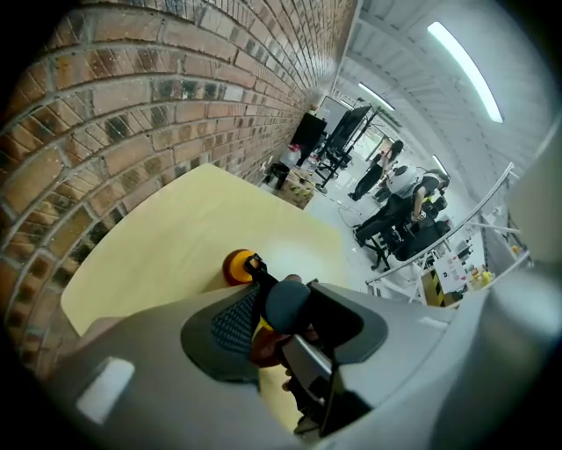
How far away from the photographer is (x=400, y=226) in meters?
1.490

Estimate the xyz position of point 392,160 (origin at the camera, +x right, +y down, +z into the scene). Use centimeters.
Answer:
(211.6, -117.0, 200.7)

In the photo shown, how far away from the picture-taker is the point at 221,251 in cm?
27.2

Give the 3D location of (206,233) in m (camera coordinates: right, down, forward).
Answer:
(-0.176, 0.029, 0.282)

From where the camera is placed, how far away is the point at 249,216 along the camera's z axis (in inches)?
14.45

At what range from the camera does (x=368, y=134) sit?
3.430 metres

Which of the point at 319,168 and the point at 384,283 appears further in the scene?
the point at 319,168

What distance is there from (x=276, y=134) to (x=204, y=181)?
102.2cm

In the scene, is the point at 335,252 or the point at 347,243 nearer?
the point at 335,252

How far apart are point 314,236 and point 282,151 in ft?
5.844

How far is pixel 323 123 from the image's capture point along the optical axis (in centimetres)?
181.7

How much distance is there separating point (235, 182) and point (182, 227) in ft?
0.782

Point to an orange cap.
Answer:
(238, 264)

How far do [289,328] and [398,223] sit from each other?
210.7 cm

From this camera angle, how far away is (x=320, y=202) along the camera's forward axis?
2114mm

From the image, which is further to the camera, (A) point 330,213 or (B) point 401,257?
(A) point 330,213

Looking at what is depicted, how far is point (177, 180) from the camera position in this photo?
0.337 metres

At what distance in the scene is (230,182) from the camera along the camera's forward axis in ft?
1.400
